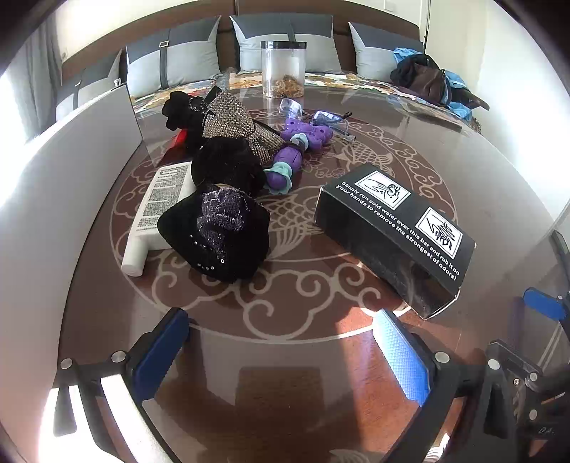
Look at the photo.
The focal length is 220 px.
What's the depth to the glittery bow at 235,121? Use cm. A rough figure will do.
15
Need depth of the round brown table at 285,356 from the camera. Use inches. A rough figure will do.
4
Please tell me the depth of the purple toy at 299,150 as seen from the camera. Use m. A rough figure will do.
0.18
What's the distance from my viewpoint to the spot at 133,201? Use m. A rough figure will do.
0.17
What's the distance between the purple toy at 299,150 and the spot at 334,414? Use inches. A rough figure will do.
8
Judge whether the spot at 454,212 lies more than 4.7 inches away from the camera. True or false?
True.
